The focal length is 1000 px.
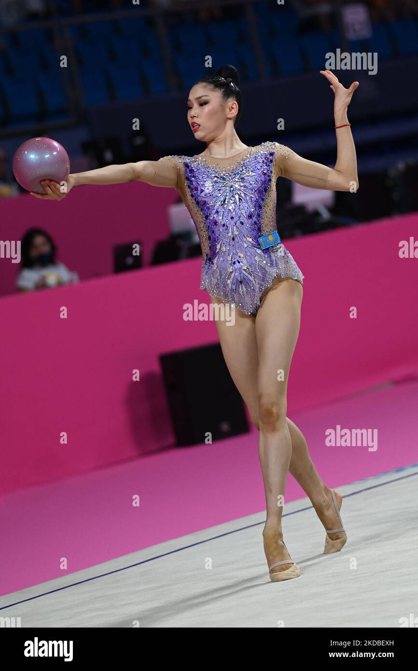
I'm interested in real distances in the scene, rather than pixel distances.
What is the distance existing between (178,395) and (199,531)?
225 cm

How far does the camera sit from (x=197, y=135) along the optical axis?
3.69m

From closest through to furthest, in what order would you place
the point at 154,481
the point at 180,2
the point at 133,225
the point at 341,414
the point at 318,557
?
the point at 318,557, the point at 154,481, the point at 341,414, the point at 133,225, the point at 180,2

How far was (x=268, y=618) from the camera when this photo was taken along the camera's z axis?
110 inches

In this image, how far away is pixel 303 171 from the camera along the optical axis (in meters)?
3.62

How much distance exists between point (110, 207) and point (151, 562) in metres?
5.87

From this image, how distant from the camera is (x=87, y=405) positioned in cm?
649

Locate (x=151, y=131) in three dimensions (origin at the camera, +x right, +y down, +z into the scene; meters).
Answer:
(-0.65, -2.31, 11.30)

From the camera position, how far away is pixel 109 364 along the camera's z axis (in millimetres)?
6637

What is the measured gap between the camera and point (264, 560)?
380cm

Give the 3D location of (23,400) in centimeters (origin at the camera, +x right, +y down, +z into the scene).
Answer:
(-115, 41, 621)

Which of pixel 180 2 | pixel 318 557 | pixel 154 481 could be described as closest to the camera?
pixel 318 557

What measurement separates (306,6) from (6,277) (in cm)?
707

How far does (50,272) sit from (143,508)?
3062 mm

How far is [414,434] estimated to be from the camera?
6.00 m

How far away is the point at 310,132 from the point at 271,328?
31.8 ft

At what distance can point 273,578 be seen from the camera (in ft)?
10.9

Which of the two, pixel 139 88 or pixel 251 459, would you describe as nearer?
pixel 251 459

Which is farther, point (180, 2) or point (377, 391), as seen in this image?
point (180, 2)

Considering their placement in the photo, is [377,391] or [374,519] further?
[377,391]

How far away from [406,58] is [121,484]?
9.31 m

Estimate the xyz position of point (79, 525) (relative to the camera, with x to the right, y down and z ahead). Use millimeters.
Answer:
(-675, 992, 5203)

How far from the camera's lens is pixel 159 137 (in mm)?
11477
